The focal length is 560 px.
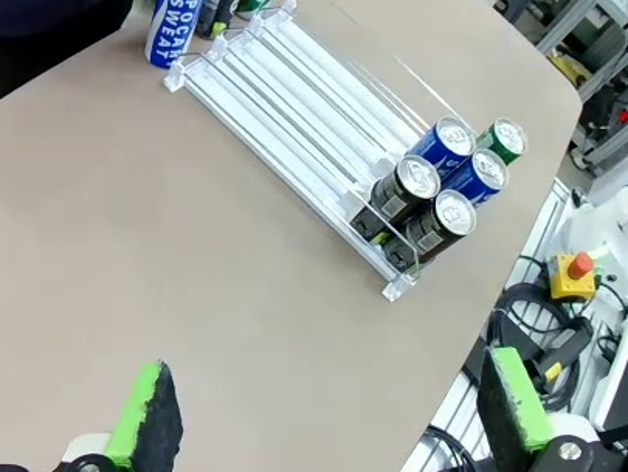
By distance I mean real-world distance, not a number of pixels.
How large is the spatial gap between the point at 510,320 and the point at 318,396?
463mm

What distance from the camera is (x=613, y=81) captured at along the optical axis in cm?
249.9

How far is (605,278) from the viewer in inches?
39.07

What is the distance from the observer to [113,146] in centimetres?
58.6

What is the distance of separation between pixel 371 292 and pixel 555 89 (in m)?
0.660

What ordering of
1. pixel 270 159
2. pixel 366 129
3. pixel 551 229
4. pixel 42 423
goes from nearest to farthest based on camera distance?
pixel 42 423 < pixel 270 159 < pixel 366 129 < pixel 551 229

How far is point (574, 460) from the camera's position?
0.105 meters

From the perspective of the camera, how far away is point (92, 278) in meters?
0.519

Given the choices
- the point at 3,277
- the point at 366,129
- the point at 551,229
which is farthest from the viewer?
the point at 551,229

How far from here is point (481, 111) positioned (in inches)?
34.44

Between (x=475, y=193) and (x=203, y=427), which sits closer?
(x=203, y=427)

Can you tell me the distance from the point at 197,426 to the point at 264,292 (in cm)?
15.8

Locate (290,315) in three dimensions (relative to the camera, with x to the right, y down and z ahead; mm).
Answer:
(-24, 85, 590)

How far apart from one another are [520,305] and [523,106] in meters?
0.349

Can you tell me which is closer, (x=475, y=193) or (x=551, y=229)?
(x=475, y=193)

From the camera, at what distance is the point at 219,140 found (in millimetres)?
644

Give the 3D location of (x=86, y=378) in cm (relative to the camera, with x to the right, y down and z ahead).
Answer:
(-20.8, 13.3, 47.9)

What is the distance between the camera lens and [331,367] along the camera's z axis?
585 mm

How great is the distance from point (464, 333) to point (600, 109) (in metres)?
2.285

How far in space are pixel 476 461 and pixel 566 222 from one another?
53.9cm

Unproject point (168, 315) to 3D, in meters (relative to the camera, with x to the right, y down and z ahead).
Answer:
(-0.142, 0.079, 0.536)

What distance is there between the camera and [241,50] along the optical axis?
71.0 cm

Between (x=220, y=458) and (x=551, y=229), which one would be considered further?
(x=551, y=229)
